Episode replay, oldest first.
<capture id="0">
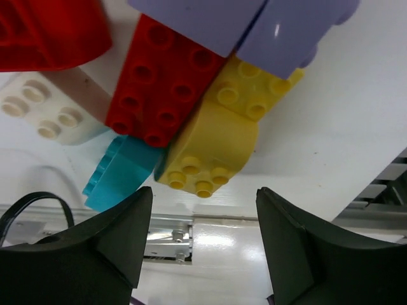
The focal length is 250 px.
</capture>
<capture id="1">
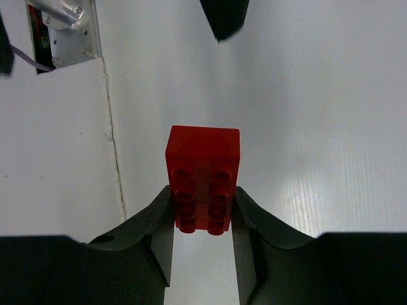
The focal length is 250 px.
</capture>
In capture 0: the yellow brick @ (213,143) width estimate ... 3 centimetres
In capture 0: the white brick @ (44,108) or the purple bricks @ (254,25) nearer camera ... the purple bricks
